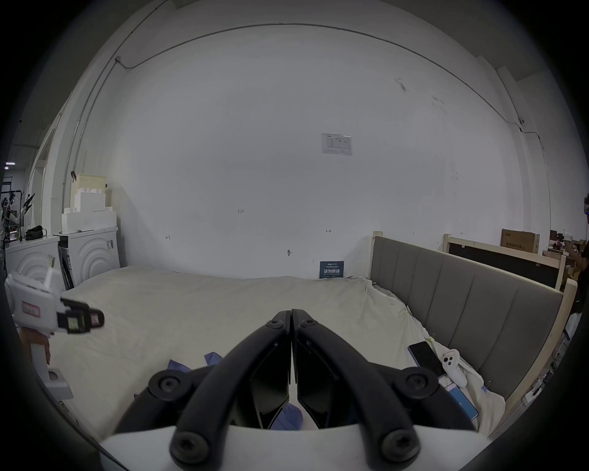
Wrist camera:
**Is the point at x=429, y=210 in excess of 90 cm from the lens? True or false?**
true

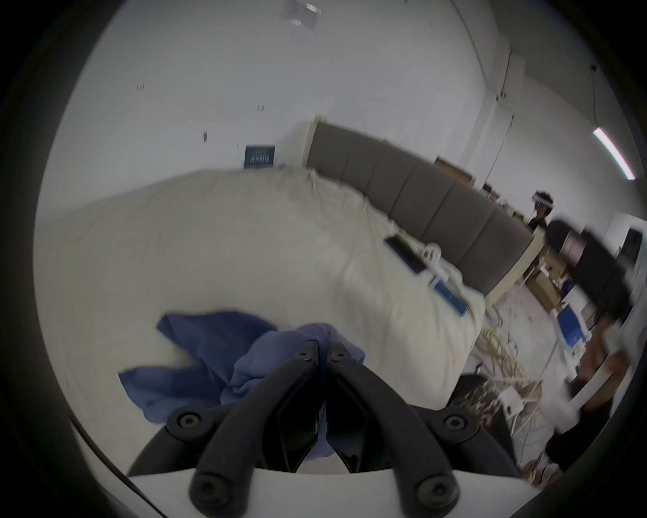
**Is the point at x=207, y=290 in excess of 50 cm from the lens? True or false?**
false

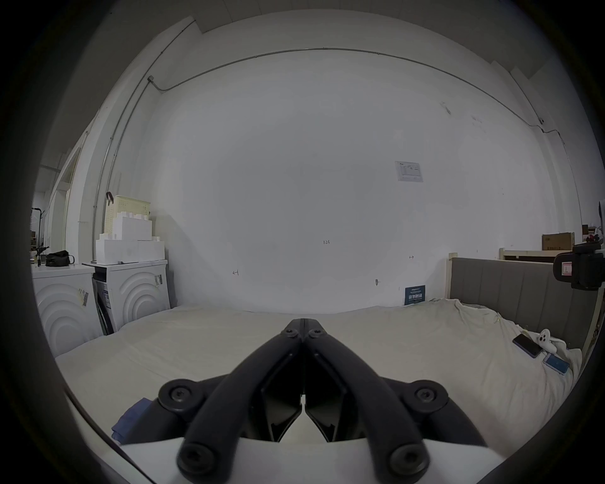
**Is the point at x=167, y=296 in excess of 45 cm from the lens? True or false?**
true

